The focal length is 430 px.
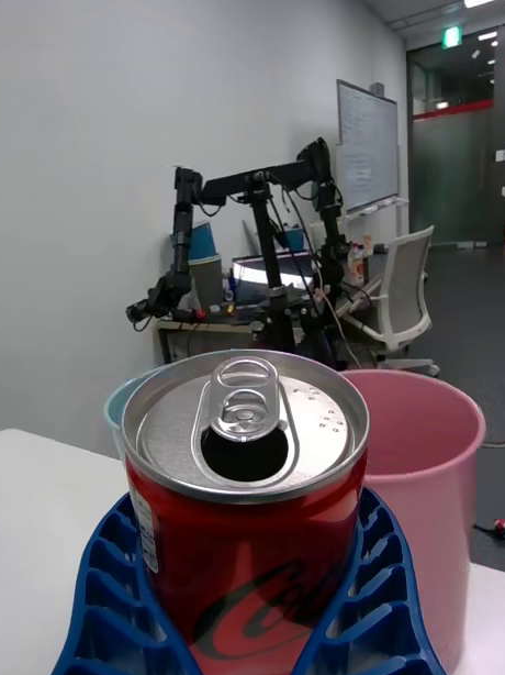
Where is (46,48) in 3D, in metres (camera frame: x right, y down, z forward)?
(-0.719, -1.007, 1.493)

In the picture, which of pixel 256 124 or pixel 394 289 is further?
pixel 256 124

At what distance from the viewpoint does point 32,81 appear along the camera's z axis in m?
1.453

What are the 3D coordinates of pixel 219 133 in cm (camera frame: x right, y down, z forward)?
(-18.4, -111.8, 237.2)

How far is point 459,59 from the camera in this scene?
579.6cm

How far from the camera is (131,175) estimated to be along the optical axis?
1849 millimetres

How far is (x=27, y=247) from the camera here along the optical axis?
146.2 cm

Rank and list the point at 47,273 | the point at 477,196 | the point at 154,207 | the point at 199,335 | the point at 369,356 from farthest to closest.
the point at 477,196, the point at 369,356, the point at 199,335, the point at 154,207, the point at 47,273

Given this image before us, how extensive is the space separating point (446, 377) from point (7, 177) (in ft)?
8.079

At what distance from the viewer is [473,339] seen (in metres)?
3.124

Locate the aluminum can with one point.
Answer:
(249,507)

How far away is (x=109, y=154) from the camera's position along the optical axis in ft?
5.715

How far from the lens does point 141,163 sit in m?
1.890

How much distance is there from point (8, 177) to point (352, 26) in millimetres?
4036

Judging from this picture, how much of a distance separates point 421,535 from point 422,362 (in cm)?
254.3

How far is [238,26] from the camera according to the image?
8.157 ft

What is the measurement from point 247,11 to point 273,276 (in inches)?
94.42

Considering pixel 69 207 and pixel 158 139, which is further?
pixel 158 139
